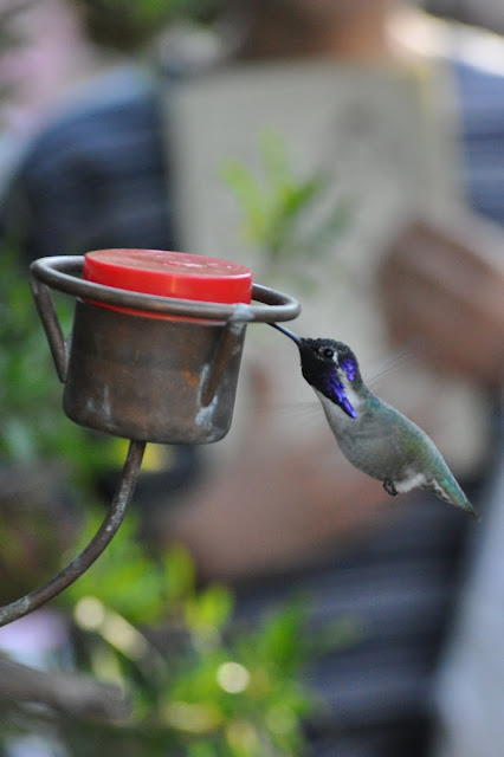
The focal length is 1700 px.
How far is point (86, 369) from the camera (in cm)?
50.3
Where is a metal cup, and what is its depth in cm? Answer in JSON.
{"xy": [149, 356], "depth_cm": 49.7}
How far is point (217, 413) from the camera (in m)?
0.505
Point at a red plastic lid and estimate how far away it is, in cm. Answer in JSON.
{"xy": [170, 275], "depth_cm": 47.9}
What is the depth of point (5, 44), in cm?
82.5
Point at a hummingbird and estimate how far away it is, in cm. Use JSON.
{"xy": [374, 425], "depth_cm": 58.3}
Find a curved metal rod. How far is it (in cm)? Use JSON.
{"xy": [157, 303], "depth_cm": 46.6}
